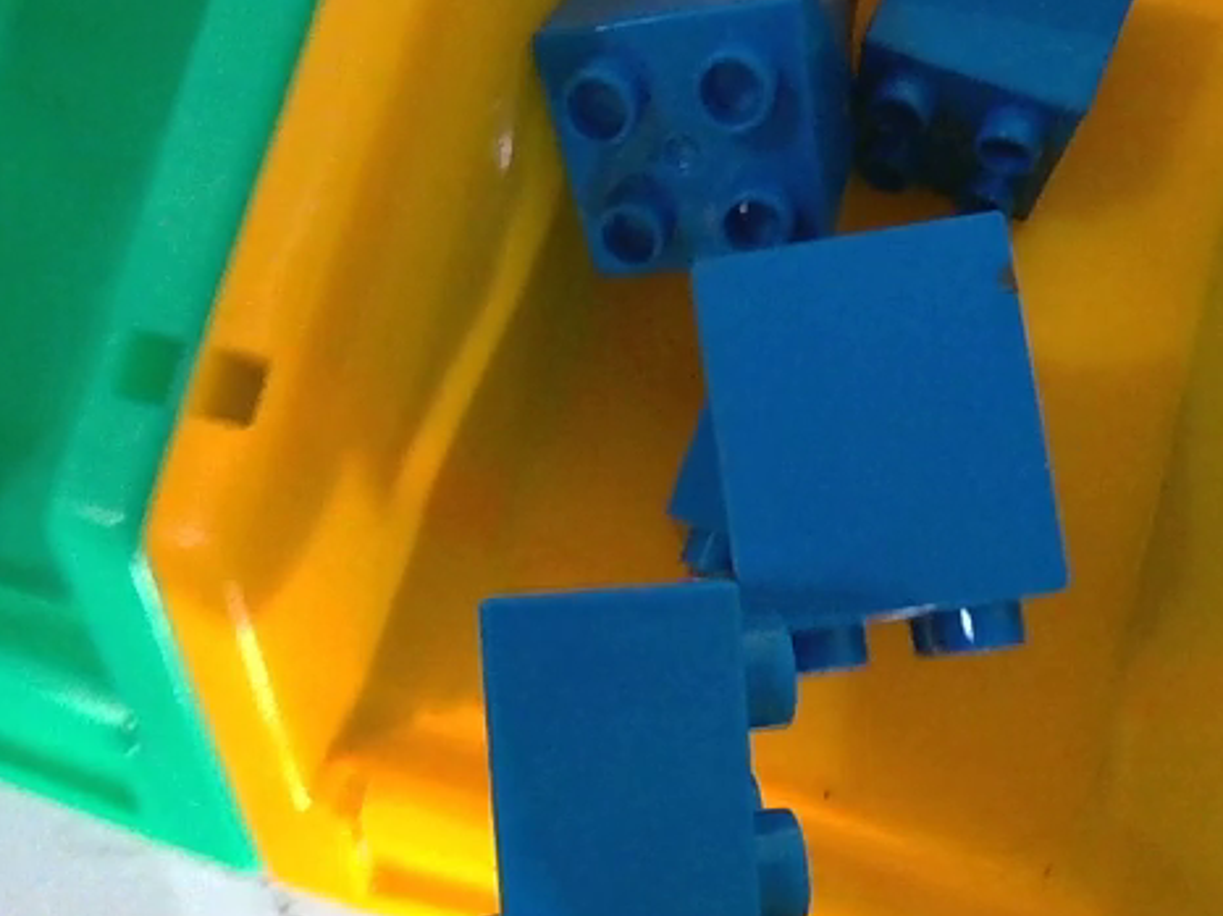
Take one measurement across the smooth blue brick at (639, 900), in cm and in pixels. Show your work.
Actual span ≈ 1.9 cm
Edge pixels: (503, 910), (762, 891)
Span in the image = √((762 − 503)² + (910 − 891)²) = 260 px
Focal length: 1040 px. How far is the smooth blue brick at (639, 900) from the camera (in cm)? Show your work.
Depth = focal length × actual span / span in the image = 1040 × 1.9 / 260 = 7.6 cm
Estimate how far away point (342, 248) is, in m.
0.099
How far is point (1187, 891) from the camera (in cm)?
11.5
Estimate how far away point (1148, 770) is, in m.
0.138
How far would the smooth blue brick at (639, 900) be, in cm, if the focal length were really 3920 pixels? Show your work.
Depth = focal length × actual span / span in the image = 3920 × 1.9 / 260 = 28.6 cm
